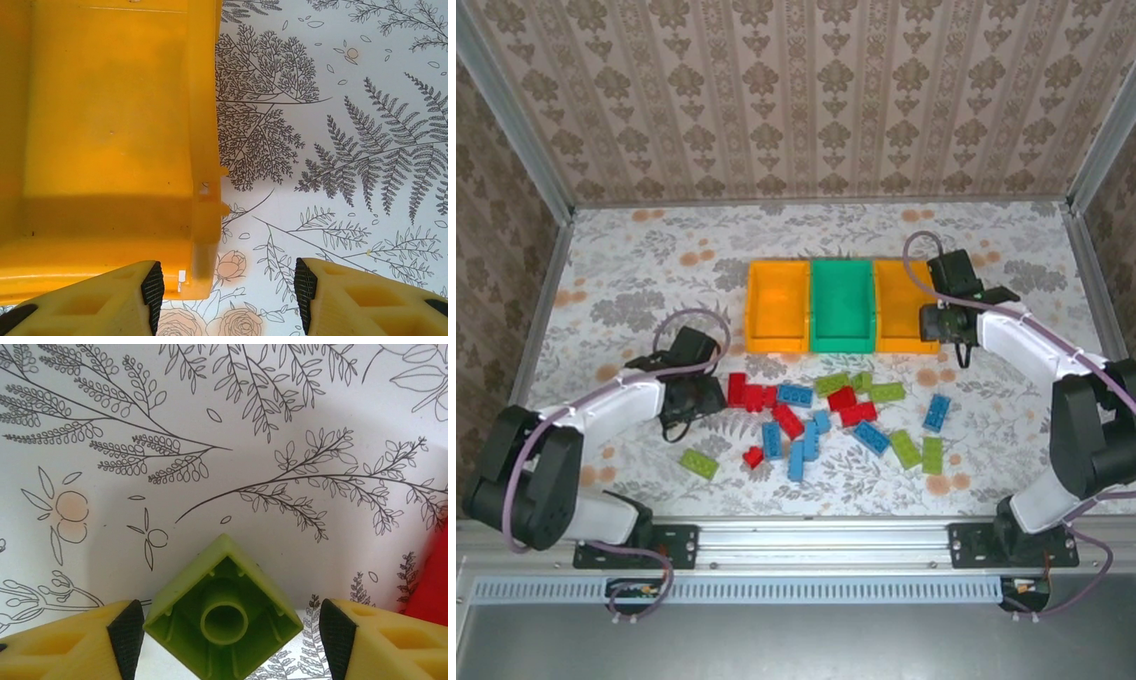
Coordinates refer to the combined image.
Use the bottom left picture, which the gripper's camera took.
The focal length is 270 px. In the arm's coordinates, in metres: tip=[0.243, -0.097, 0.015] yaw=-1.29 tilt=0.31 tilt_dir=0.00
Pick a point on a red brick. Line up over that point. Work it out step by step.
Red brick: pixel (432, 582)
Going straight down, the gripper lands at: (231, 612)
Gap right in the image ≈ 0.068 m
Gap up in the image ≈ 0.009 m
Image right, in the arm's axes = (cos(yaw), sin(yaw)) = (cos(-1.29), sin(-1.29)) = (0.277, -0.961)
Image up, in the arm's axes = (-sin(yaw), cos(yaw)) = (0.961, 0.277)
Move = gap right × image right + gap up × image up = 0.068 × (0.277, -0.961) + 0.009 × (0.961, 0.277) = (0.027, -0.063) m
Target = tip + move = (0.243, -0.097) + (0.027, -0.063) = (0.270, -0.160) m
Distance to move = √(0.027² + (-0.063)²) = 0.069 m
Already lined up (within 0.02 m)? 0.069 ≥ 0.02, so no
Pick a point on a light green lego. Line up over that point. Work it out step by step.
Light green lego: pixel (224, 589)
Going straight down, the gripper lands at: (231, 612)
Gap right in the image ≈ -0.003 m
Gap up in the image ≈ 0.012 m
Image right, in the arm's axes = (cos(yaw), sin(yaw)) = (cos(-1.29), sin(-1.29)) = (0.277, -0.961)
Image up, in the arm's axes = (-sin(yaw), cos(yaw)) = (0.961, 0.277)
Move = gap right × image right + gap up × image up = -0.003 × (0.277, -0.961) + 0.012 × (0.961, 0.277) = (0.011, 0.006) m
Target = tip + move = (0.243, -0.097) + (0.011, 0.006) = (0.254, -0.091) m
Distance to move = √(0.011² + 0.006²) = 0.013 m
Already lined up (within 0.02 m)? 0.013 < 0.02, so yes
